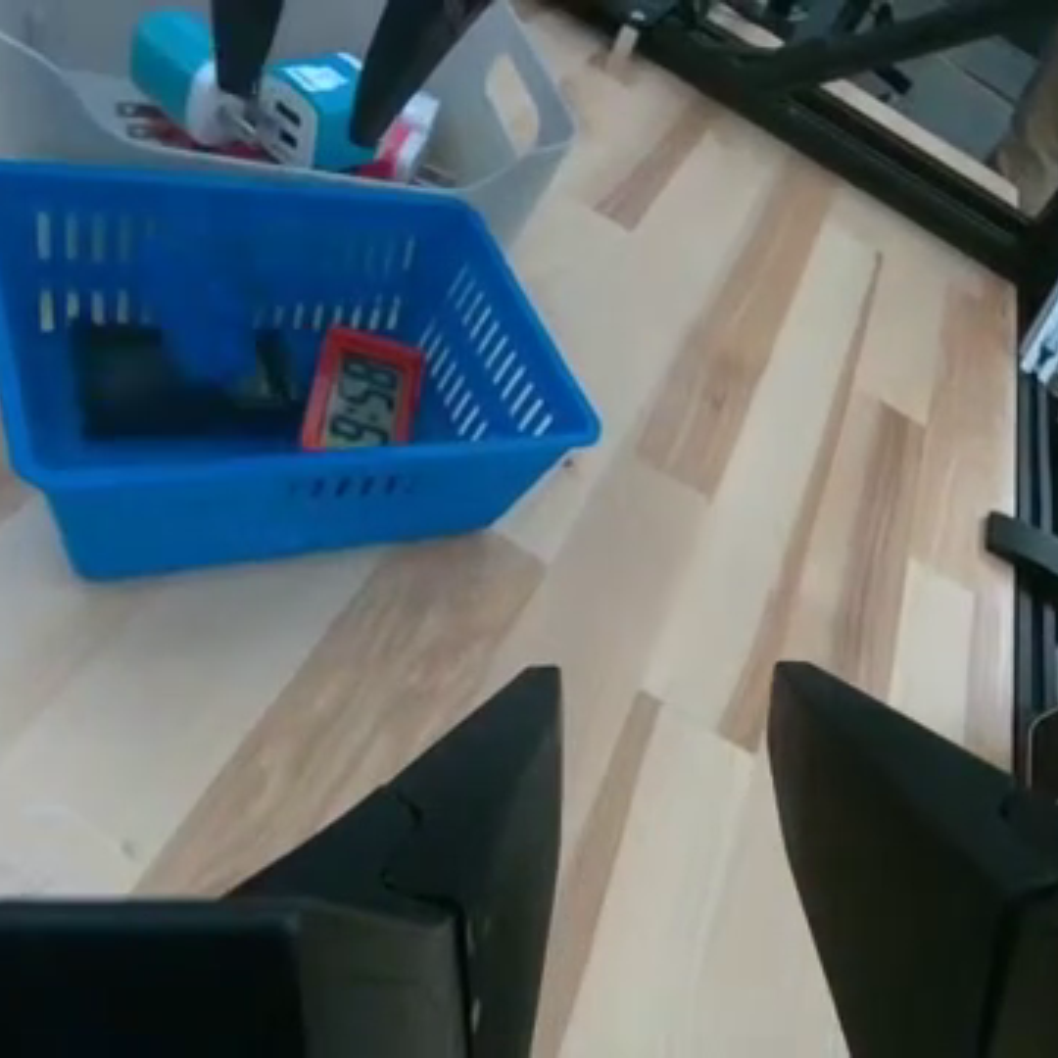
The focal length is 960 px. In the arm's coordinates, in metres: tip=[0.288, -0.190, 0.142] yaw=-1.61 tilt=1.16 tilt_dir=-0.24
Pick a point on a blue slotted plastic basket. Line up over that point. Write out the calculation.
Blue slotted plastic basket: at (195, 254)
Going straight down, the gripper lands at: (346, 1053)
Gap right in the picture ≈ -0.096 m
Gap up in the picture ≈ 0.202 m
Picture right, in the arm's axes = (cos(yaw), sin(yaw)) = (cos(-1.61), sin(-1.61)) = (-0.039, -0.999)
Picture up, in the arm's axes = (-sin(yaw), cos(yaw)) = (0.999, -0.039)
Move = gap right · picture right + gap up · picture up = -0.096 · (-0.039, -0.999) + 0.202 · (0.999, -0.039) = (0.206, 0.088) m
Goal = tip + move = (0.288, -0.190) + (0.206, 0.088) = (0.494, -0.102) m
Distance to move = √(0.206² + 0.088²) = 0.224 m
Lined up before moving (within 0.02 m)? 0.224 ≥ 0.02, so no
